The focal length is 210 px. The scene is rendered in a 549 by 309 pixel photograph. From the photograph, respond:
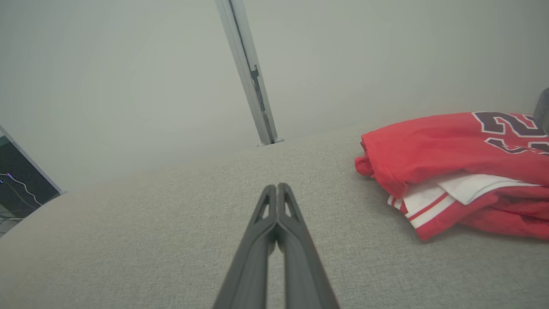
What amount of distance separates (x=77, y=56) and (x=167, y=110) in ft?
1.035

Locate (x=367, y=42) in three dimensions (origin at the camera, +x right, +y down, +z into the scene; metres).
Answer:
(0.282, -0.388, 0.625)

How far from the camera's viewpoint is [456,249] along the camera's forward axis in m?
0.199

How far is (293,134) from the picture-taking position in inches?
31.50

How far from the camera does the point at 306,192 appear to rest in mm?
308

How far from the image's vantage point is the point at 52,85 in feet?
2.329

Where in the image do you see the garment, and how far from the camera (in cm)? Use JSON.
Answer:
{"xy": [428, 150], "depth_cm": 23.7}

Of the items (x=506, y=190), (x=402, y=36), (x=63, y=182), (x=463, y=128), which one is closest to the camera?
(x=506, y=190)

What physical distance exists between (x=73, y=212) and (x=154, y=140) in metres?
0.416

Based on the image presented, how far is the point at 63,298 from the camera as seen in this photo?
0.862 ft

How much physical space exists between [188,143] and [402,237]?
2.572 feet

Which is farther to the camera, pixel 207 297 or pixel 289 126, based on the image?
pixel 289 126

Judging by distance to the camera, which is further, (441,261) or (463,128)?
(463,128)

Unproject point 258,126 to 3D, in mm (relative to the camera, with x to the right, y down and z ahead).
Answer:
(-55, -167, 787)

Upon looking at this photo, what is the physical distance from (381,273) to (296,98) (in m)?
0.634

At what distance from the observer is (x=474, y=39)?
59.8 cm

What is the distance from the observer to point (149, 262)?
0.273 metres

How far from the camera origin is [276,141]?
810 millimetres
